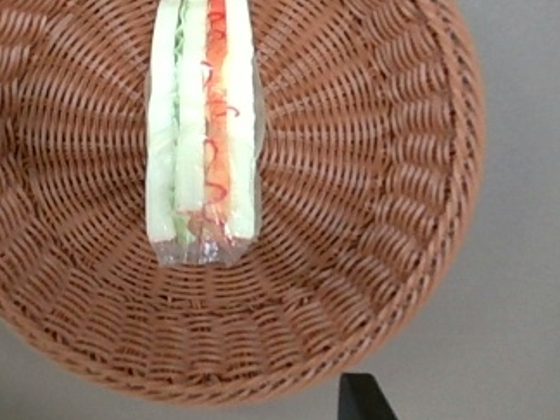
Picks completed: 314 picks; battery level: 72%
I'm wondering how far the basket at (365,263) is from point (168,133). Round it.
16 centimetres.
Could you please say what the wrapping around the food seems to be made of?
The wrapping seems to be made of clear plastic.
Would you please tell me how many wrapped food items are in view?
There is one wrapped food item in view.
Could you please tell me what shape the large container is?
The large container is round.
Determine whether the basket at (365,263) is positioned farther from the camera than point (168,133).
Yes.
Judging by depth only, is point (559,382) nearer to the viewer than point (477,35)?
No.
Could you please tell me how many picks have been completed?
314 picks
